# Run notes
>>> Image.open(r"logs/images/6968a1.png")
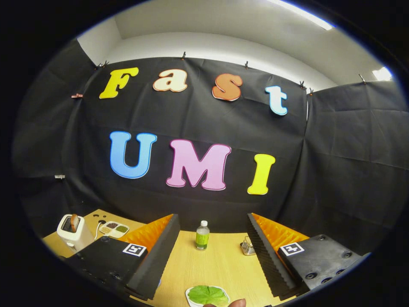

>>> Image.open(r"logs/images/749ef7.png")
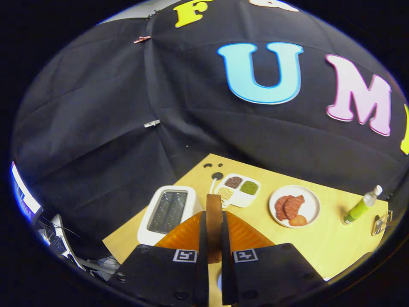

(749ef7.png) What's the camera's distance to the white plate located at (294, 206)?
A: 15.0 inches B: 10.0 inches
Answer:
A: 15.0 inches
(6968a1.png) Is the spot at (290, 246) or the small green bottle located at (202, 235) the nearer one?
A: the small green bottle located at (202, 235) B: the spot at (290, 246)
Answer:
B: the spot at (290, 246)
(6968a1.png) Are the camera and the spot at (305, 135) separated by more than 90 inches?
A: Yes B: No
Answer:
B: No
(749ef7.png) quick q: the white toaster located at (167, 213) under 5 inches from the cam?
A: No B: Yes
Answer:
A: No
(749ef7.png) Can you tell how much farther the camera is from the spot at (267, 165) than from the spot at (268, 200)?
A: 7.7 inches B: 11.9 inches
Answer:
A: 7.7 inches
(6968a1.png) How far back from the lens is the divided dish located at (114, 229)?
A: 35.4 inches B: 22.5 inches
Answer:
B: 22.5 inches
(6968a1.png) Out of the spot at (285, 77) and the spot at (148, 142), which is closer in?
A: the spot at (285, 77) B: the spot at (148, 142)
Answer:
B: the spot at (148, 142)
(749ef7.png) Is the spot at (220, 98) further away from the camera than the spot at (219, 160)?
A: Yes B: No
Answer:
B: No
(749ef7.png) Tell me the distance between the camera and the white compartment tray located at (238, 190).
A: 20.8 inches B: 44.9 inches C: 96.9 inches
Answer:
A: 20.8 inches
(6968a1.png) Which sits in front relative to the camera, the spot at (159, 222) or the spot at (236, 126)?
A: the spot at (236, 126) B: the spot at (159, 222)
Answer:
B: the spot at (159, 222)
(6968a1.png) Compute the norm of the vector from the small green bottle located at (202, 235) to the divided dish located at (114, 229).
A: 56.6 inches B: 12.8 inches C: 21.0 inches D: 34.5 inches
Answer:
C: 21.0 inches
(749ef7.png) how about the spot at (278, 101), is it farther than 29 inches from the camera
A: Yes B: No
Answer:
B: No
